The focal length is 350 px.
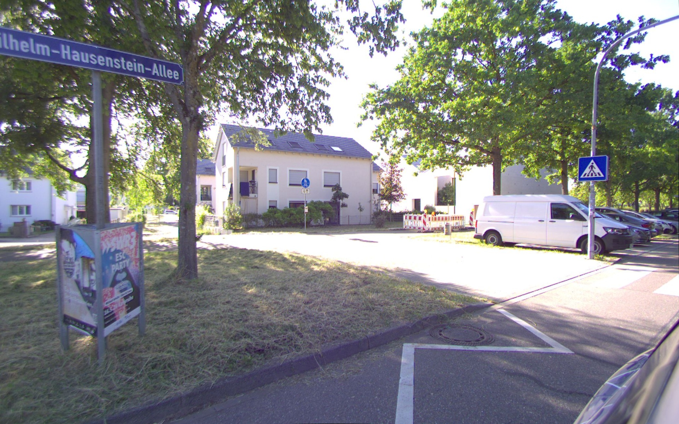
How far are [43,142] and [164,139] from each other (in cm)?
524

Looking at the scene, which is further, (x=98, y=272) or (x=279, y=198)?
(x=279, y=198)

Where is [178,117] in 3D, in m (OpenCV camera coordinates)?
(-2.56, -1.42, 5.76)

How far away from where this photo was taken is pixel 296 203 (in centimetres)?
3383

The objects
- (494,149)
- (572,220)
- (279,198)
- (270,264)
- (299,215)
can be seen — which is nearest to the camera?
(270,264)

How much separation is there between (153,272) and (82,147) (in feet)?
42.2

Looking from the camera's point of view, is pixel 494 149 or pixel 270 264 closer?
pixel 270 264

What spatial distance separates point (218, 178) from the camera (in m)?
37.8

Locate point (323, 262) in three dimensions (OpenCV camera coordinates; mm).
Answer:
(-293, 1336, 8924)

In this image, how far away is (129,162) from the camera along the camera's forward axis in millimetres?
18776

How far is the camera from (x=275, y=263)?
8.65 m

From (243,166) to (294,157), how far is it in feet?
16.0

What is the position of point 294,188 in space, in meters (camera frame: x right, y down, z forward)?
(-3.87, -1.77, 33.52)

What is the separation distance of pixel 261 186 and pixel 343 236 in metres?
16.3

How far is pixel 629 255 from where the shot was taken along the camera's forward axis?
11.5 m

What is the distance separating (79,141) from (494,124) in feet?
58.4

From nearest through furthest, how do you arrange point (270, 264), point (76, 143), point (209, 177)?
point (270, 264) < point (76, 143) < point (209, 177)

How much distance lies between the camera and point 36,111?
15480 mm

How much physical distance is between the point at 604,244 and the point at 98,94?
14060 mm

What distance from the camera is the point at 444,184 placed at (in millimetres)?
56864

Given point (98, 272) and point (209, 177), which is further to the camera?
point (209, 177)

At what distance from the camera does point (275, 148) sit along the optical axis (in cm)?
3228

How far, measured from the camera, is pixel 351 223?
3649 cm
